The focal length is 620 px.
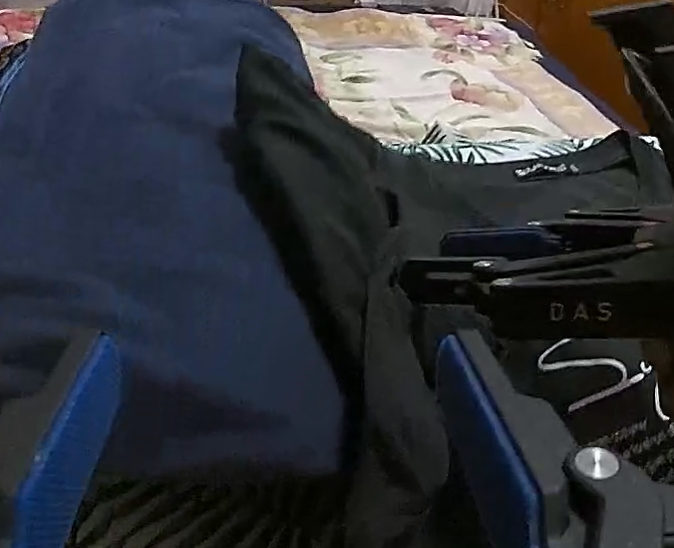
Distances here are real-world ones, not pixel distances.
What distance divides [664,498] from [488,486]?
0.087 feet

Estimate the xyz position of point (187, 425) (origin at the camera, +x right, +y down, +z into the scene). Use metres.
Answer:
(-0.042, 0.045, 0.170)

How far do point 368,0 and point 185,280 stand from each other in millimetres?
2118

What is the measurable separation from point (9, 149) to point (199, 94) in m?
0.090

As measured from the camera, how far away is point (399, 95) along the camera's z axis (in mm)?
1156

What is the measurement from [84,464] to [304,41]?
1312mm

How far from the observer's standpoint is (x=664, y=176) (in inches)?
17.63

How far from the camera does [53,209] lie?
20.3 cm

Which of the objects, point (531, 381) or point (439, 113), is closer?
point (531, 381)

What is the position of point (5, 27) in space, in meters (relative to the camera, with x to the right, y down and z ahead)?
(-0.697, -0.503, 1.078)

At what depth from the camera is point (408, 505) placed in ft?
0.553

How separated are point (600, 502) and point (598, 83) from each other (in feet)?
6.856

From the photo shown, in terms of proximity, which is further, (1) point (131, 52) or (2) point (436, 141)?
(2) point (436, 141)

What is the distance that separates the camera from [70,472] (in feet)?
0.282

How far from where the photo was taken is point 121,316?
17.4 centimetres

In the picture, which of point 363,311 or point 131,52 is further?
point 131,52

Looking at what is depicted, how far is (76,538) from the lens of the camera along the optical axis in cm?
19.9

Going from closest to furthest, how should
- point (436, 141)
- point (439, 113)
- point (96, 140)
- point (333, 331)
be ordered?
point (333, 331), point (96, 140), point (436, 141), point (439, 113)

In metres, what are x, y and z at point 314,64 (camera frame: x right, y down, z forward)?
(-0.043, -0.430, 1.214)

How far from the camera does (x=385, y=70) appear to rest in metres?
1.238

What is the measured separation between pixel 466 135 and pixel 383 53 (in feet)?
1.185

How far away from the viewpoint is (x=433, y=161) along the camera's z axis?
411 millimetres

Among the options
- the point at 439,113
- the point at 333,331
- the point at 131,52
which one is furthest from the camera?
the point at 439,113
